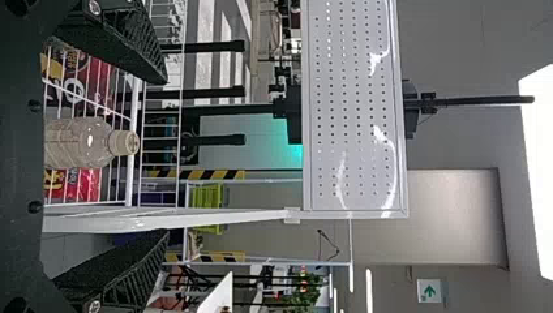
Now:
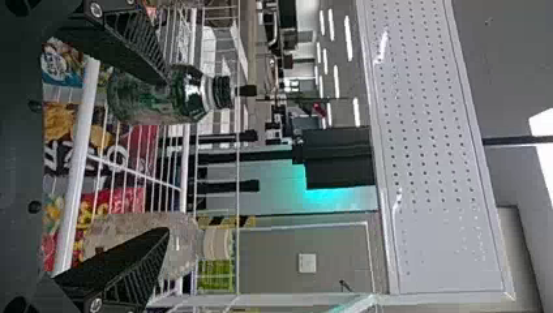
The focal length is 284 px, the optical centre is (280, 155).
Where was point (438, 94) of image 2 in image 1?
[368, 37]
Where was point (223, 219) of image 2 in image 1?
[214, 172]
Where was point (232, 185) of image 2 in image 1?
[221, 139]
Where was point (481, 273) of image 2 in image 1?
[384, 196]
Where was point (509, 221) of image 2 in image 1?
[488, 181]
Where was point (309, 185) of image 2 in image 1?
[290, 139]
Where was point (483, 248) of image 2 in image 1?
[388, 176]
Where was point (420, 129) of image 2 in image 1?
[347, 70]
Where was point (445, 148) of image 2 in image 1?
[367, 87]
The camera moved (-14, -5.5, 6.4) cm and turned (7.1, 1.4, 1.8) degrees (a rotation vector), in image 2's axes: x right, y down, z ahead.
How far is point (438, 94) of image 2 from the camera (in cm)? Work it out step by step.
Same point in image 1: (368, 37)
Lens distortion: small
With the camera's turn undone = (368, 37) rotated by (-7.1, -1.4, -1.8) degrees = (354, 75)
Parallax in x = 354 - 438 = -84 px
Pixels from centre = 354 - 280 = 74 px
Depth = (focal length * move right - pixels from centre * move ahead) / parallax = (284 * (-14) - 74 * 6.4) / (-84) = (-3976 - 473.6) / (-84) = -4449.6 / (-84) = 53.0 cm
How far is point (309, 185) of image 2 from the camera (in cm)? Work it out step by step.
Same point in image 1: (290, 139)
Lens distortion: small
With the camera's turn undone = (290, 139) rotated by (-7.1, -1.4, -1.8) degrees = (283, 174)
Parallax in x = 283 - 309 = -26 px
Pixels from centre = 283 - 280 = 3 px
Depth = (focal length * move right - pixels from centre * move ahead) / parallax = (284 * (-14) - 3 * 6.4) / (-26) = (-3976 - 19.2) / (-26) = -3995.2 / (-26) = 153.7 cm
